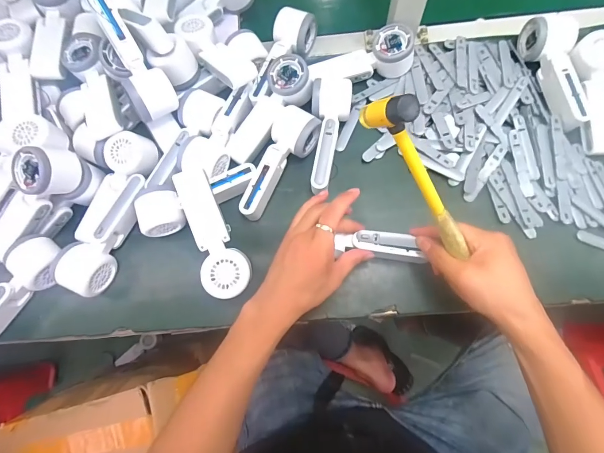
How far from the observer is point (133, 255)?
0.48 metres

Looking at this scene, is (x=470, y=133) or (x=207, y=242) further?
(x=470, y=133)

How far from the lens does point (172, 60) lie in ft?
1.48

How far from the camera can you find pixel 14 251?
16.75 inches

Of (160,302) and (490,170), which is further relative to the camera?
(160,302)

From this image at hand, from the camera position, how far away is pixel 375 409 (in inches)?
21.49

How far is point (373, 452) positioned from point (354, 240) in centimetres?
26.9

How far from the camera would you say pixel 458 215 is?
0.47 m

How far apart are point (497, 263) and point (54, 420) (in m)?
0.73

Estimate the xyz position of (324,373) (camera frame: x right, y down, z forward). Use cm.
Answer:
(3.9, 25.2, 60.8)

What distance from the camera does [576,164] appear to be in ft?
1.54

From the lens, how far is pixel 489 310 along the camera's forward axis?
13.67 inches

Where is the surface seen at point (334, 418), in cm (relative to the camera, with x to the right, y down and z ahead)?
(4.5, 27.2, 50.8)

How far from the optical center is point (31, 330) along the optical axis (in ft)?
1.56

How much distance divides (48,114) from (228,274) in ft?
1.18

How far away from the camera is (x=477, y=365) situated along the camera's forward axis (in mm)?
620

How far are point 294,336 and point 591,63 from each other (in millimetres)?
621

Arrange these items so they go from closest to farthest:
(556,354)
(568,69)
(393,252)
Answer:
(556,354) < (393,252) < (568,69)

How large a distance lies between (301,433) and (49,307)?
0.38 metres

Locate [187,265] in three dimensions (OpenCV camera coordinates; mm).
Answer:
(-178, 59, 538)

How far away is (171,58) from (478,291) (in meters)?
0.47

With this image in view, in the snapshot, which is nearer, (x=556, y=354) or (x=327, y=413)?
(x=556, y=354)

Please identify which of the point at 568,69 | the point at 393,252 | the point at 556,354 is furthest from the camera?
the point at 568,69
